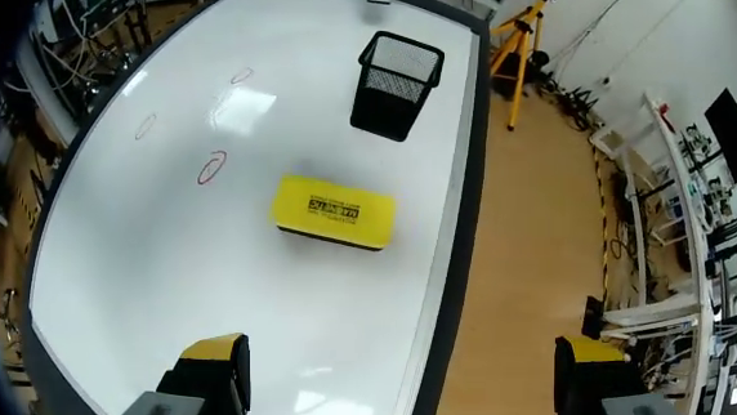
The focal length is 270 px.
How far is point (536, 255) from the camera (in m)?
1.293
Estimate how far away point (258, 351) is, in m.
0.198
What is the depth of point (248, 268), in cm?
22.0
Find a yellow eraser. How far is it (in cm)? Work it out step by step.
Pixel: (311, 206)
Edges: (275, 199), (392, 225)
Apparent span = √((392 - 275)² + (225 - 199)²) = 120 px
True span ≈ 11.0 cm
Distance from the camera = focal length · true span / apparent span = 270 · 11.0 / 120 = 24.8 cm
